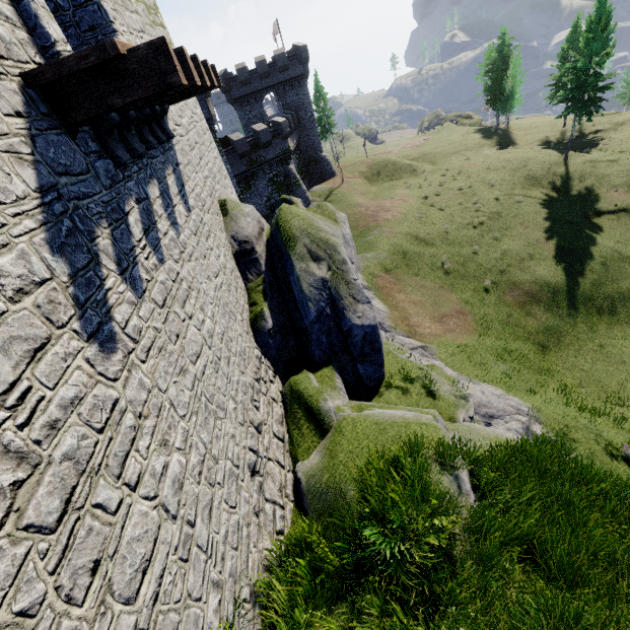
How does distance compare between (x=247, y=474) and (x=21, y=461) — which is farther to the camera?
(x=247, y=474)

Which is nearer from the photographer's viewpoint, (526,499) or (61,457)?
(61,457)

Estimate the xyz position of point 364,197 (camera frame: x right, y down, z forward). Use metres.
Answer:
(6.19, -14.77, 40.91)

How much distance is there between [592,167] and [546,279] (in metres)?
20.3

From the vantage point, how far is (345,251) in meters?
13.1

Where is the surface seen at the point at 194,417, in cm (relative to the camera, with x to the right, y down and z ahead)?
(-207, 175, 550)

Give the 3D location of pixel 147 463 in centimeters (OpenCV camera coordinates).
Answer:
(-210, 185, 403)

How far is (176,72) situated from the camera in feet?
14.2

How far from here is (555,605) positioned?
455 centimetres

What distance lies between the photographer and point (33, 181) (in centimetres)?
365

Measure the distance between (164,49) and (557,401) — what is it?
22134mm

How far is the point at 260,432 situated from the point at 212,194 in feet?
27.8

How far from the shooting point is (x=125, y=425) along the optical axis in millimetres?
3853

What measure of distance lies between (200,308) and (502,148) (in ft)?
182

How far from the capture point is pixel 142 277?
5280mm

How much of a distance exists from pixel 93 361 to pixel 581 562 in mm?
7818

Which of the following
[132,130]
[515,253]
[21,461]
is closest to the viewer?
[21,461]

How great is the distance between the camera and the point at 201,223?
30.5 ft

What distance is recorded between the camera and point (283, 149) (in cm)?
3804

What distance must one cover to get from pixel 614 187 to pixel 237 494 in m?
44.7

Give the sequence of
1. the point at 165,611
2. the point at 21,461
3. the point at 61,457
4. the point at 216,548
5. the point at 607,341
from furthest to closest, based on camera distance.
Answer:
the point at 607,341 → the point at 216,548 → the point at 165,611 → the point at 61,457 → the point at 21,461

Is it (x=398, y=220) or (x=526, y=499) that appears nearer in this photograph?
(x=526, y=499)

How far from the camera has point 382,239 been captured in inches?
1158
